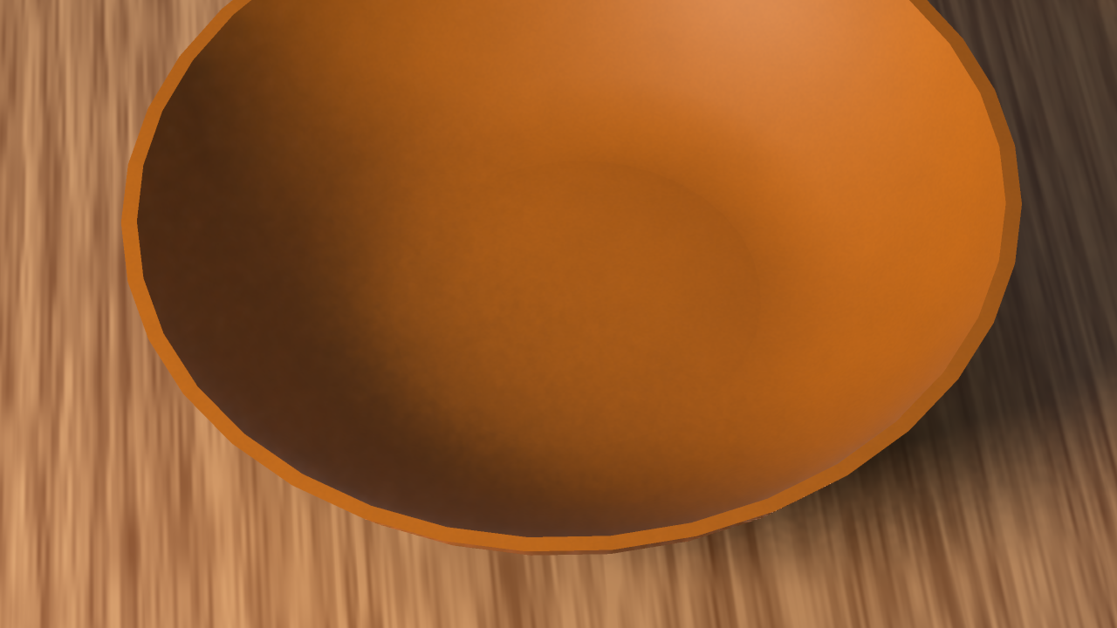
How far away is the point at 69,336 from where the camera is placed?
635 mm

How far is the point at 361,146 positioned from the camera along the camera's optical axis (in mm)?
650

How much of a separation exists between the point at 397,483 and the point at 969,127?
0.132m

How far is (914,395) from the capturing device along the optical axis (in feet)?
1.891

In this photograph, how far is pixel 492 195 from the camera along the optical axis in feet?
2.129

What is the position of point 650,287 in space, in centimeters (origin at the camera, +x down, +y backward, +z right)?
(-0.5, -63.2, 1.8)

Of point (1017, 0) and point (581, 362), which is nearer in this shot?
point (581, 362)

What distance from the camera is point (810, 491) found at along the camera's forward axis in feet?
1.826

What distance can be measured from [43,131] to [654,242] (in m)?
0.134

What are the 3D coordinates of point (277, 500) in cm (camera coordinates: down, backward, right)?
(3.6, -60.7, -5.4)

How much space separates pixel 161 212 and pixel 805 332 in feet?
0.419

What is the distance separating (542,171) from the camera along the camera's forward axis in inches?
25.70

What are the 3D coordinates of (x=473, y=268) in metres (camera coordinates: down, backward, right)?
(-0.009, -0.637, -0.017)

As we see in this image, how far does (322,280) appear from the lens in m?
0.633

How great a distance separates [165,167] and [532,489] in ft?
0.315

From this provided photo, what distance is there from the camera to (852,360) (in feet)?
1.999

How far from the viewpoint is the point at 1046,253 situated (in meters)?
0.639

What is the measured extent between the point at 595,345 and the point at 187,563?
3.58 inches

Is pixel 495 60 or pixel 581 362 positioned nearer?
pixel 581 362

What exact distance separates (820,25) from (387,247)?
0.099m
